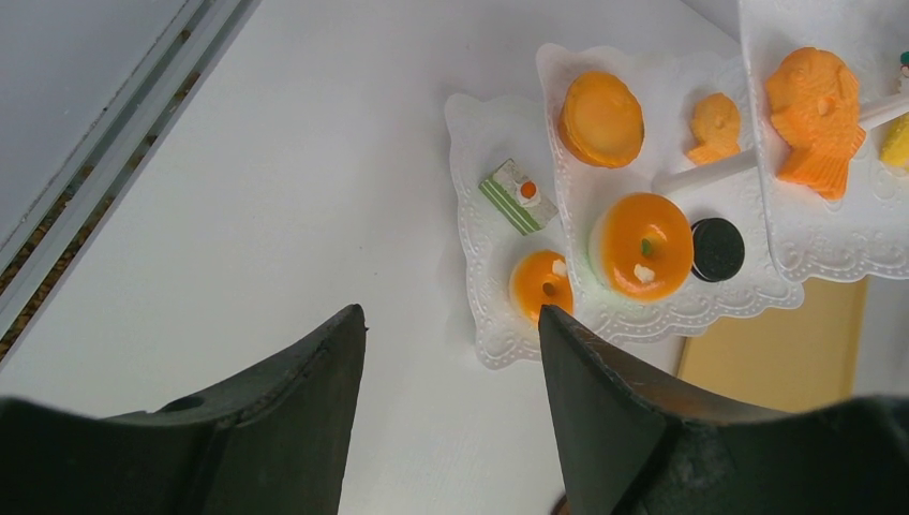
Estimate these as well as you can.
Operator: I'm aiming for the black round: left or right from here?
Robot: right
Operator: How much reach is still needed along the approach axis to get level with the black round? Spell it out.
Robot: fourteen centimetres
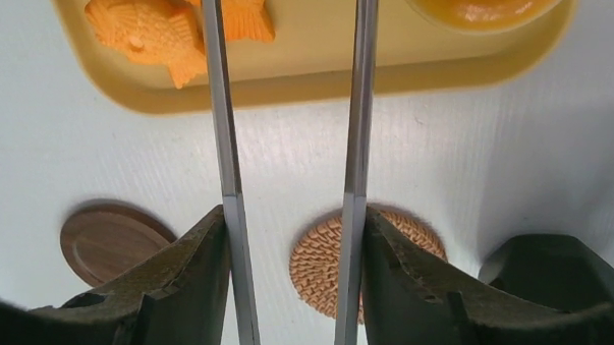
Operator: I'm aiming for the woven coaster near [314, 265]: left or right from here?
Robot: right
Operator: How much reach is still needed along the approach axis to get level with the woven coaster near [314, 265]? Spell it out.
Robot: four centimetres
